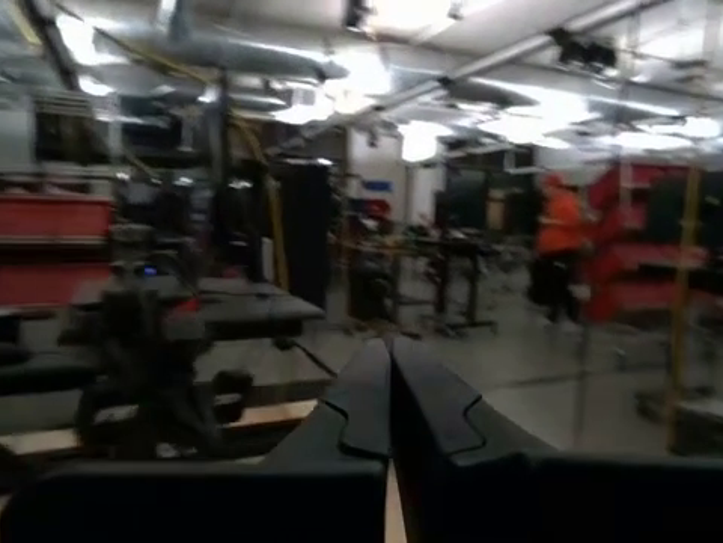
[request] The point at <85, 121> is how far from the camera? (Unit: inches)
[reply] The camera is separated from the point at <85, 121> by 169.7 in.
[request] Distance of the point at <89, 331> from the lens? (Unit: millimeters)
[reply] From the lens, the point at <89, 331> is about 1026 mm away.
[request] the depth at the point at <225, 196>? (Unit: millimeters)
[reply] From where the picture was taken, the point at <225, 196> is about 1071 mm away.
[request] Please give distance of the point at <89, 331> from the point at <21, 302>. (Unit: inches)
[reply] Between the point at <89, 331> and the point at <21, 302>, the distance is 60.0 in.
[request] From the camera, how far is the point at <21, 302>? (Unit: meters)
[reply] Seen from the camera, the point at <21, 302> lies at a depth of 2.178 m.
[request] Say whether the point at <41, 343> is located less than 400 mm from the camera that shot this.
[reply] nope
